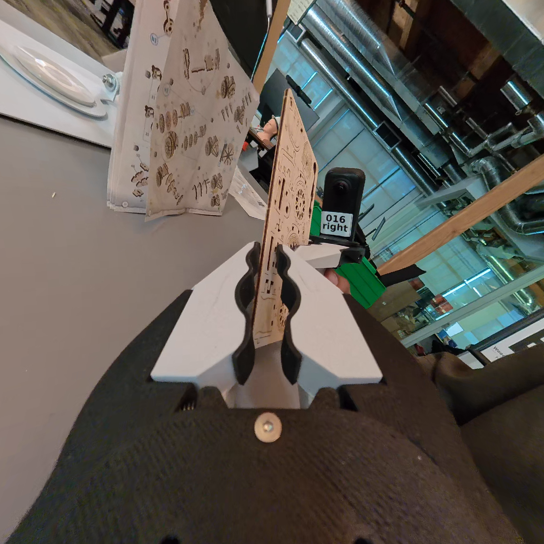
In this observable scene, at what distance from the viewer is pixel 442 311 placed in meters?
4.946

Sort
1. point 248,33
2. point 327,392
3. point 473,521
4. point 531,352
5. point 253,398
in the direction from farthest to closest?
point 531,352 → point 248,33 → point 253,398 → point 327,392 → point 473,521

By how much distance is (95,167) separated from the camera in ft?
0.675

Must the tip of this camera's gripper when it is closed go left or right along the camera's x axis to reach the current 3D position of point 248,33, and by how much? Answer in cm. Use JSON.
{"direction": "left", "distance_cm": 2.6}

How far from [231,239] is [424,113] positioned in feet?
16.786

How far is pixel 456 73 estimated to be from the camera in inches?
131.35

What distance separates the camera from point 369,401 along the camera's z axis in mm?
59

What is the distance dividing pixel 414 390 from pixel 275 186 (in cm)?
12.1

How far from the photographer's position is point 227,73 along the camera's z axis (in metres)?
0.231

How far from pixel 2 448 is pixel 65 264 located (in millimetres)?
90

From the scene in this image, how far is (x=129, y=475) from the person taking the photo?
43mm

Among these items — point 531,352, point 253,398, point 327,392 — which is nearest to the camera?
point 327,392

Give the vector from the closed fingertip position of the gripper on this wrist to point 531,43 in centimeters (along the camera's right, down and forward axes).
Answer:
(193.2, -168.8, 154.5)

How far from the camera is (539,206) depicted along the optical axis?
9.344 ft

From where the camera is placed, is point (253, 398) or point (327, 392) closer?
point (327, 392)

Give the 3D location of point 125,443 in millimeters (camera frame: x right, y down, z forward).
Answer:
(-32, 37, 50)

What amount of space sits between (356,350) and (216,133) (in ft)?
0.902

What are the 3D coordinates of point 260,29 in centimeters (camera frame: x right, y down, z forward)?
(-1.3, -27.9, 26.2)

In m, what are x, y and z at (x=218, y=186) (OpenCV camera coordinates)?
(-0.073, -0.115, 0.308)

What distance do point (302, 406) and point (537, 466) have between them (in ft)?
0.728

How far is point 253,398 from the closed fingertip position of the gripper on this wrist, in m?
0.114

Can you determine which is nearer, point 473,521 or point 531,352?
point 473,521

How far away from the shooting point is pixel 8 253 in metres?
0.116

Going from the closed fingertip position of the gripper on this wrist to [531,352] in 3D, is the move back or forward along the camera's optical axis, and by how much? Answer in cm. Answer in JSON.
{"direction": "forward", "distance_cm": 14.7}

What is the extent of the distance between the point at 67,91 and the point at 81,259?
210mm

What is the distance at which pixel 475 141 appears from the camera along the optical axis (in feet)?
11.698

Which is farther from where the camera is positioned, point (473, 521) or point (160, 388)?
point (160, 388)
